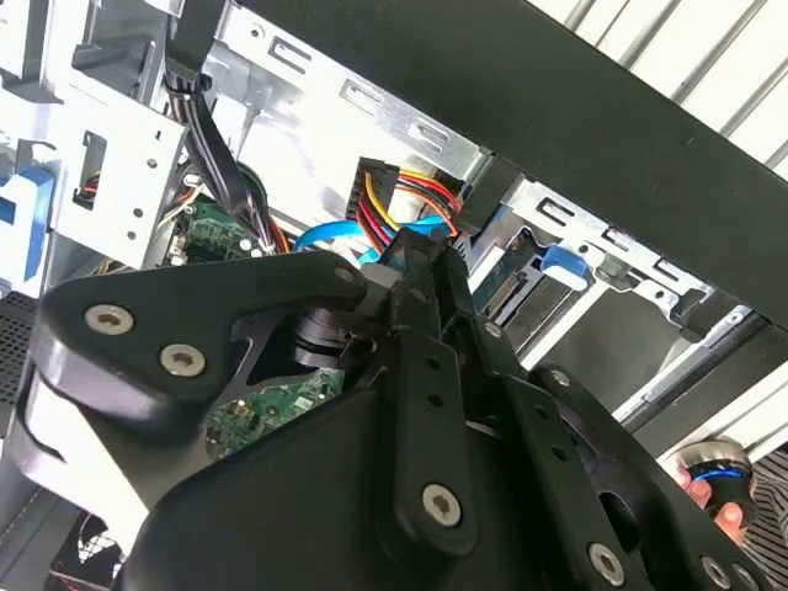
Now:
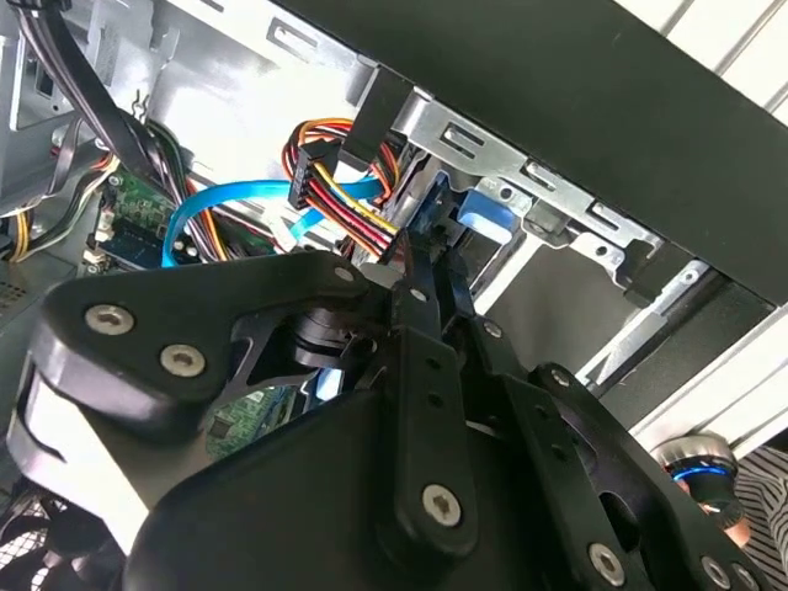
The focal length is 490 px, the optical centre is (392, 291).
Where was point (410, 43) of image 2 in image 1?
[526, 142]
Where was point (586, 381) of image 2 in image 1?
[641, 401]
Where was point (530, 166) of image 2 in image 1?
[610, 232]
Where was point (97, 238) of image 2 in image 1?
[173, 262]
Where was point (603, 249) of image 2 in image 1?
[661, 293]
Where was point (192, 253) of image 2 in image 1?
hidden
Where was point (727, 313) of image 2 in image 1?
[765, 348]
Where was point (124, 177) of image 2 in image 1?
[198, 207]
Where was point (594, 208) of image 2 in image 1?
[659, 264]
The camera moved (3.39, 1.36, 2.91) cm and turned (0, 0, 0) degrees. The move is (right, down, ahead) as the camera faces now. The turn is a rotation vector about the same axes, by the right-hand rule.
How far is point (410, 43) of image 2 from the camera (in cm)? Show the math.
In image 1: (526, 142)
Lens distortion: small
With the camera's turn undone = (526, 142) rotated by (0, 0, 0) degrees = (526, 142)
Disparity in x = 526 - 410 = 116 px
Pixels from centre = 526 - 392 = 134 px
Depth = (focal length * move right - pixels from centre * move ahead) / disparity = (490 * 3.39 - 134 * 2.91) / 116 = (1661.1 - 389.94) / 116 = 1271.16 / 116 = 11.0 cm
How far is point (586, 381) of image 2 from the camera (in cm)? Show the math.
In image 1: (641, 401)
Lens distortion: small
With the camera's turn undone = (641, 401) rotated by (0, 0, 0) degrees = (641, 401)
Disparity in x = 641 - 586 = 55 px
Pixels from centre = 641 - 392 = 249 px
Depth = (focal length * move right - pixels from centre * move ahead) / disparity = (490 * 3.39 - 249 * 2.91) / 55 = (1661.1 - 724.59) / 55 = 936.51 / 55 = 17.0 cm
